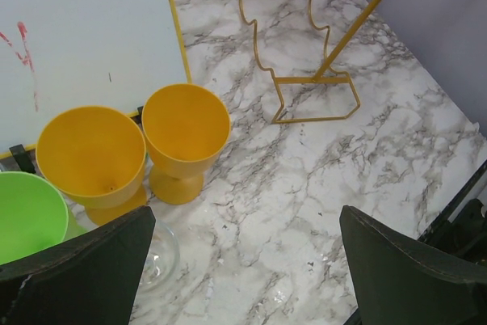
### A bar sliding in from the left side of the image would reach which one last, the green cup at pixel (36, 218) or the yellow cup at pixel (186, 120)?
the yellow cup

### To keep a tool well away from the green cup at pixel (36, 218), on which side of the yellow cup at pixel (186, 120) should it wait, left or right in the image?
right

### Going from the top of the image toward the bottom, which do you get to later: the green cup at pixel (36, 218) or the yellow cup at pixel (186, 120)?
the green cup

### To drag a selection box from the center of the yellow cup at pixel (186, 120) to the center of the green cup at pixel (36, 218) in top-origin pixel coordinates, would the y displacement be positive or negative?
positive

